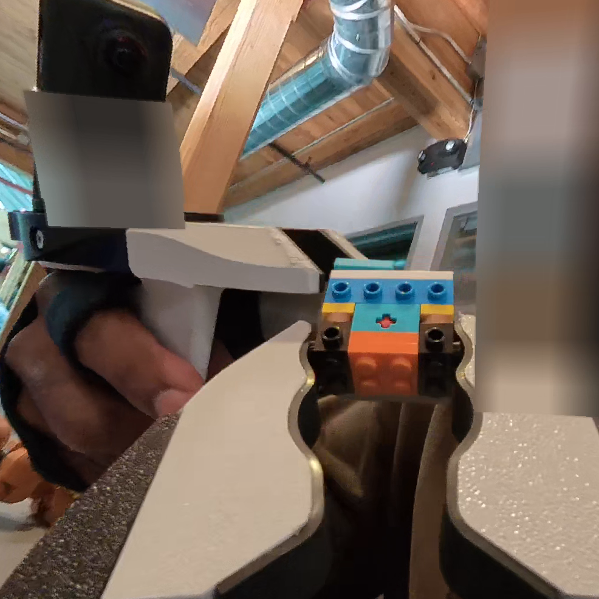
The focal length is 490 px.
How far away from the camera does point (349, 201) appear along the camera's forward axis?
3.62m

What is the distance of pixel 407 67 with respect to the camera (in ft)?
8.30

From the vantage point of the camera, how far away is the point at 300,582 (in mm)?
70

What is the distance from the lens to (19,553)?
0.41 metres

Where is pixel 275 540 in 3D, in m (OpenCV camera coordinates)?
(-0.003, 0.035, 0.067)

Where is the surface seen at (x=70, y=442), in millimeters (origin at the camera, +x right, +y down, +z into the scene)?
(-74, 50, 176)

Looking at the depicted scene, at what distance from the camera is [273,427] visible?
0.294 ft

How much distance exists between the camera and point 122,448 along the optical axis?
0.18 metres

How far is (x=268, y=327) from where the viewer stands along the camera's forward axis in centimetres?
19.0

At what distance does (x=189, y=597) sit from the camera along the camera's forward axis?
0.06m

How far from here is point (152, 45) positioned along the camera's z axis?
0.737 ft
